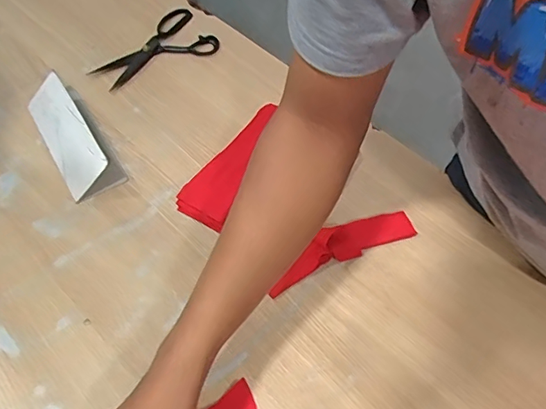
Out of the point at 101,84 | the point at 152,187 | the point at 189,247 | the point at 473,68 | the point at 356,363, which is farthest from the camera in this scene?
the point at 101,84

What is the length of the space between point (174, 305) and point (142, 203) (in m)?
0.16

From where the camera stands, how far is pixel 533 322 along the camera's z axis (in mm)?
538

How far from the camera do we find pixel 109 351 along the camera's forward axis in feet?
1.67

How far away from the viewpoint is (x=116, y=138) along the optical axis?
674 millimetres

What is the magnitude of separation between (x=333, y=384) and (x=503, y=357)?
192 millimetres

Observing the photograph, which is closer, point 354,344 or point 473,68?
point 473,68

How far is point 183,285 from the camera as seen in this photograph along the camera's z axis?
0.55 meters

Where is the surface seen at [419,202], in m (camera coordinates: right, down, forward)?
(0.194, -0.003, 0.631)

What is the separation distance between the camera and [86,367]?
500 mm

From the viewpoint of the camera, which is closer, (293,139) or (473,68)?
(473,68)

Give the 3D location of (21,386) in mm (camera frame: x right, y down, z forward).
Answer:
(-258, 187, 483)

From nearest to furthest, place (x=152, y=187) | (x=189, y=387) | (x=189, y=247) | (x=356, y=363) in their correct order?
(x=189, y=387)
(x=356, y=363)
(x=189, y=247)
(x=152, y=187)

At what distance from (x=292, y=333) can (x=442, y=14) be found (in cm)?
35.8

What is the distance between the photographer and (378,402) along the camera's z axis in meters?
0.49

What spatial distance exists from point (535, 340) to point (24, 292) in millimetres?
578

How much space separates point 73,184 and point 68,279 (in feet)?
0.41

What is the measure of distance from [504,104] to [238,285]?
23.1cm

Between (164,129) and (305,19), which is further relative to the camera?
(164,129)

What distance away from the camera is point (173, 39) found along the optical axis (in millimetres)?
786

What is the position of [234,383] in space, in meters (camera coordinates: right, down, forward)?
(-0.040, 0.187, 0.492)

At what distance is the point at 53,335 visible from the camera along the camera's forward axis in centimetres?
51.7

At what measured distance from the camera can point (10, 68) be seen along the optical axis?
71.0 cm
